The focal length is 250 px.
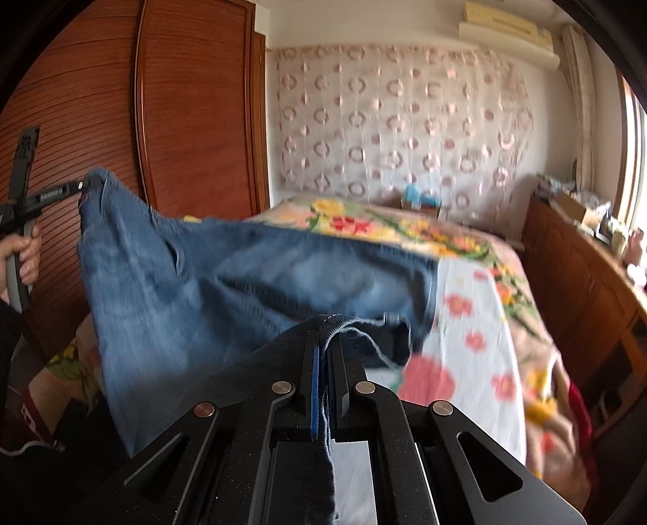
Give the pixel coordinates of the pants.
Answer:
(243, 275)

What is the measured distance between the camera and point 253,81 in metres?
1.084

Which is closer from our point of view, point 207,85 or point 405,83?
point 207,85

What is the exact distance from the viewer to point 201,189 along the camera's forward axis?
106.9 centimetres

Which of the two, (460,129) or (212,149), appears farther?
(460,129)

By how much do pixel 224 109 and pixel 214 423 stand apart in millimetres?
1380

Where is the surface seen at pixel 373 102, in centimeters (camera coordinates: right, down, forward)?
(45.6, -144.6, 164.6)

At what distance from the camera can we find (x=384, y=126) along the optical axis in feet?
5.678

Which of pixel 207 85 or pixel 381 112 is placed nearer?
pixel 207 85

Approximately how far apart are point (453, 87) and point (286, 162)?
1.639 metres

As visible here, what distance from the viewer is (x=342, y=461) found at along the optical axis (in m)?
0.182

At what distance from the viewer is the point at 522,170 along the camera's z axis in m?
1.390

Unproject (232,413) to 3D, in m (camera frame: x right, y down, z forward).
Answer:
(-0.028, 0.044, 0.075)

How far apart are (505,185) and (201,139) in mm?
2100

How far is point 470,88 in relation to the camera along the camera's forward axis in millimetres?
1269

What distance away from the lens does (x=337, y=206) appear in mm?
1385

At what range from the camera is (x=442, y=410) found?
6.7 cm
